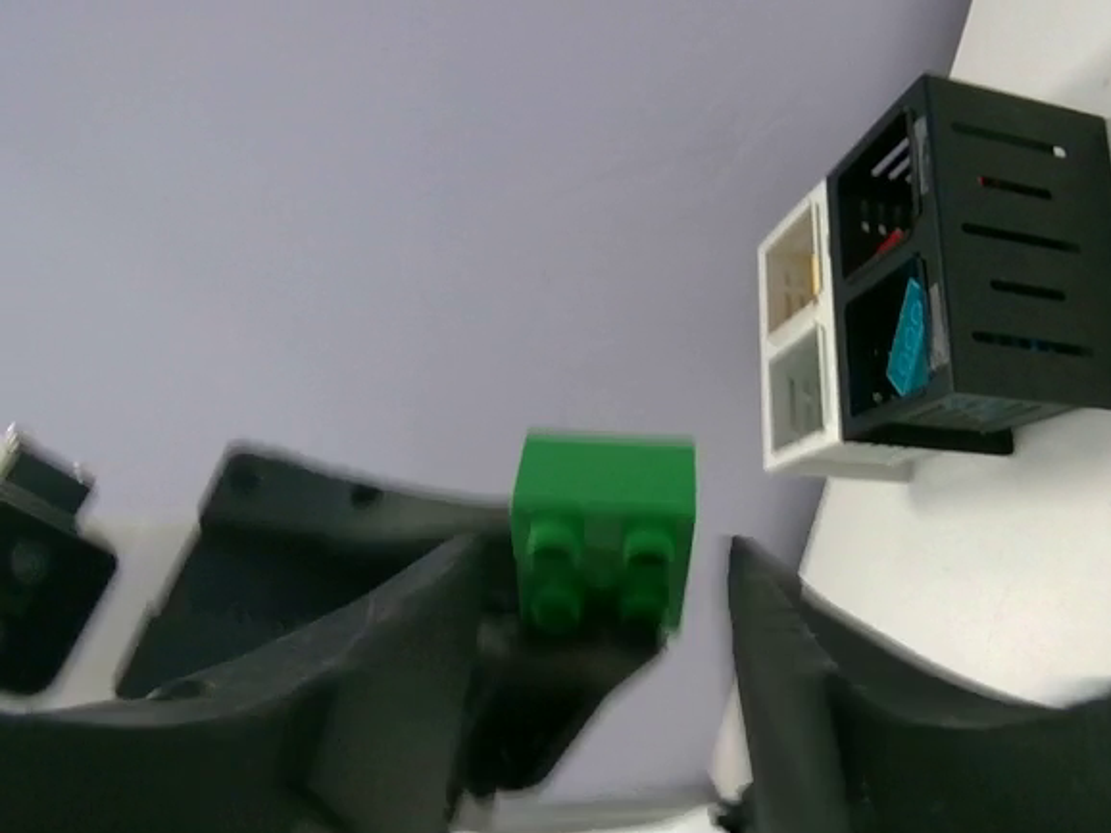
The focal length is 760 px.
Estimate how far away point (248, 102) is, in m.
0.552
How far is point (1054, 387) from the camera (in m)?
0.395
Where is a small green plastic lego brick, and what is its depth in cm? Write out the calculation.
Position in the image: (604, 504)
Opposite edges: (512, 532), (692, 532)
Span in pixels = 692 - 512 = 180 px
Physical span: about 3.1 cm
Depth = focal length * physical span / span in pixels = 760 * 3.1 / 180 = 13.1 cm
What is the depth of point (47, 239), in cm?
55.9
